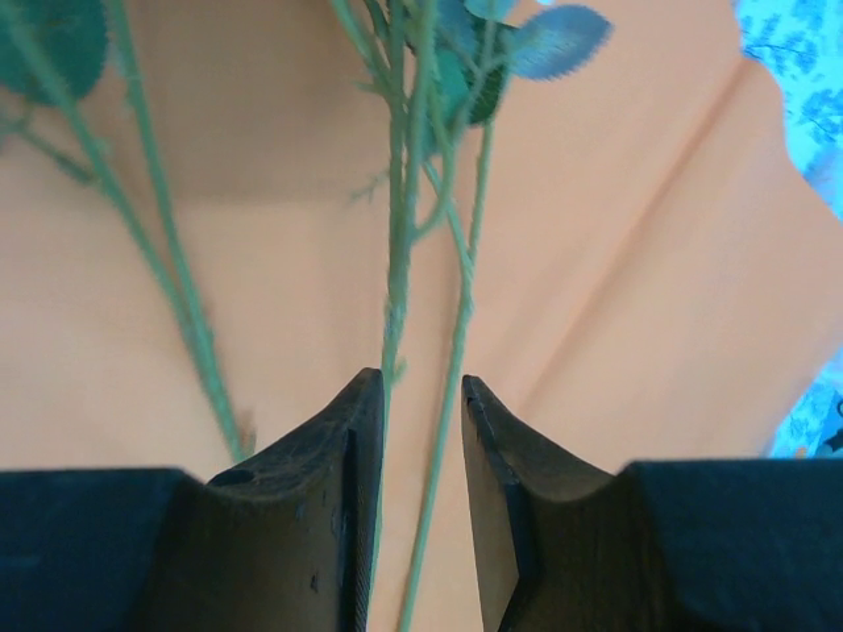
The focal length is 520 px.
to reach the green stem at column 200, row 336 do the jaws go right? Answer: no
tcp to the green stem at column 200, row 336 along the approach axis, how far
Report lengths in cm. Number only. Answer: 2.6
